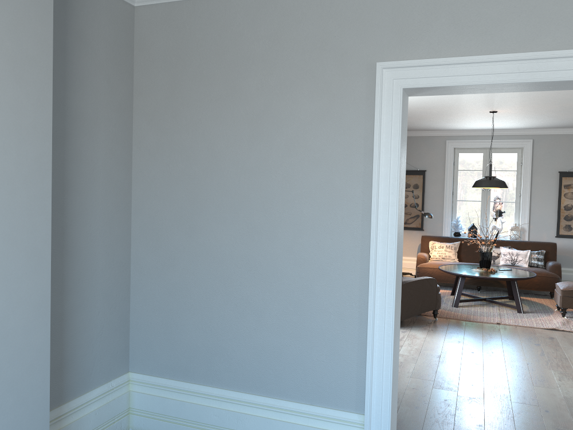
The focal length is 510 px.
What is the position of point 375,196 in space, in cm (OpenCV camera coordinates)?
(46, -9, 261)

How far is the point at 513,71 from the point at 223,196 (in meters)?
1.65

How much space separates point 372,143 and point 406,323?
3931mm

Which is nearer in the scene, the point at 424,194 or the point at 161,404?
the point at 161,404

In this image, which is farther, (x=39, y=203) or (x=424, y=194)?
(x=424, y=194)

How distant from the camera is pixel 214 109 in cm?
297

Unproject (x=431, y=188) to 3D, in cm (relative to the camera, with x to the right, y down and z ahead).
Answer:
(271, -49, 952)

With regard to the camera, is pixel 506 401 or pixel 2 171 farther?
pixel 506 401

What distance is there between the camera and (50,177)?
224 cm

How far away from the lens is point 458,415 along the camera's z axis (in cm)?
355

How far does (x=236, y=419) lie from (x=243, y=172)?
142cm

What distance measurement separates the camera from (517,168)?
9.02 meters

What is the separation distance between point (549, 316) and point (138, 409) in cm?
553

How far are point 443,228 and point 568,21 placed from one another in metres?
7.38

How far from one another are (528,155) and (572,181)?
821 millimetres

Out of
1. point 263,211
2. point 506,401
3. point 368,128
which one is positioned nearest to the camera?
point 368,128

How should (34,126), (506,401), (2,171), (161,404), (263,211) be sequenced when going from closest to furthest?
(2,171), (34,126), (263,211), (161,404), (506,401)

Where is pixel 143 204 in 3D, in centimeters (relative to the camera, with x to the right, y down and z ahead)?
(-89, -6, 317)

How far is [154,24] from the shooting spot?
10.2 ft

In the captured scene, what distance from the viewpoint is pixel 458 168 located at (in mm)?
9373

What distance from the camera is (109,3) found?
2.93m

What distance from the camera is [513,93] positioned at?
19.2 ft

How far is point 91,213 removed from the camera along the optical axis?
9.44 ft
